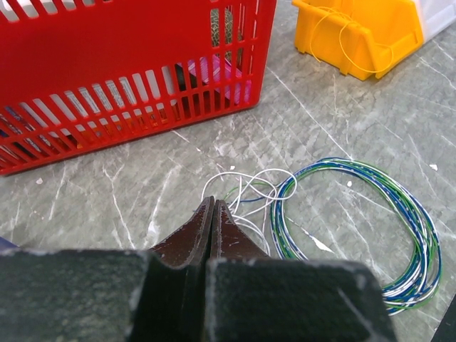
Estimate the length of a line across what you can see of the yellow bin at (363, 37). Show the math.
True size ≈ 19.7 cm
Opposite edges: (295, 40), (423, 40)
Size in pixels = 423 - 295 = 128 px
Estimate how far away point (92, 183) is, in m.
0.36
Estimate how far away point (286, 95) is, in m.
0.43
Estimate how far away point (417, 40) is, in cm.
42.9
